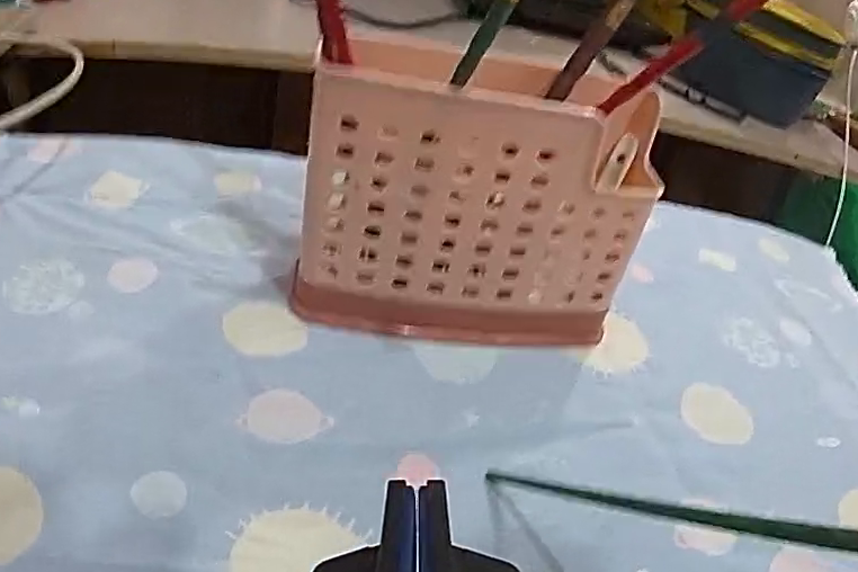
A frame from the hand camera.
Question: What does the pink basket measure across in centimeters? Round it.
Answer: 18cm

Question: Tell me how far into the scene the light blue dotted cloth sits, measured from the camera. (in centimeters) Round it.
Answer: 28cm

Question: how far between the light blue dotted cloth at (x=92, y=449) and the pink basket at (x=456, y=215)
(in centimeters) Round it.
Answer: 20cm

